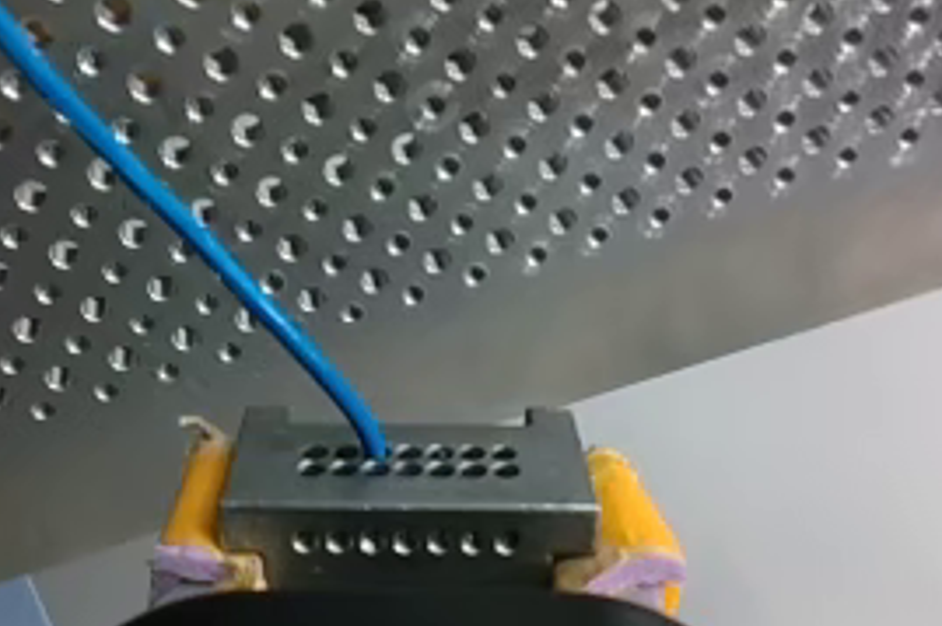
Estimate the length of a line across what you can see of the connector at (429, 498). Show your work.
True size ≈ 4.0 cm
Edge pixels: (222, 498), (593, 498)
Size in the image = 593 - 222 = 371 px
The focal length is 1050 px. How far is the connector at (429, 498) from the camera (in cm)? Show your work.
Distance from the camera = focal length * true size / size in the image = 1050 * 4.0 / 371 = 11.3 cm
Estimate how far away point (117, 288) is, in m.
0.306
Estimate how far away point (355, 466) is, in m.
0.118
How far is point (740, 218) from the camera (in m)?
0.334
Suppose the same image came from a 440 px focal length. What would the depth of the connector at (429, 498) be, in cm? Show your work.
Distance from the camera = focal length * true size / size in the image = 440 * 4.0 / 371 = 4.7 cm
